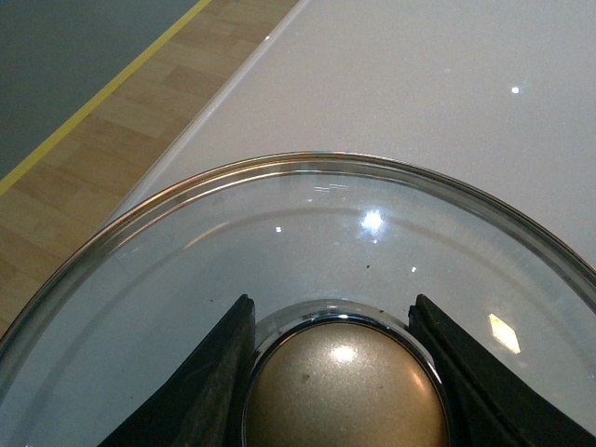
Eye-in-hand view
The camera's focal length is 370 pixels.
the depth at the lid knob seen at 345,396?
about 0.075 metres

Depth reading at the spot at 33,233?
about 1.145 metres

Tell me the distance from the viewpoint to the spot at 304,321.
about 0.083 metres

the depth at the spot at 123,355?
about 0.160 metres

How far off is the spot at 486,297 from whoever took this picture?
about 0.162 metres

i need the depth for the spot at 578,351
about 0.149 metres

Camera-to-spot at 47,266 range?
about 1.076 metres

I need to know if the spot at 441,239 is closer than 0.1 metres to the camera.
no

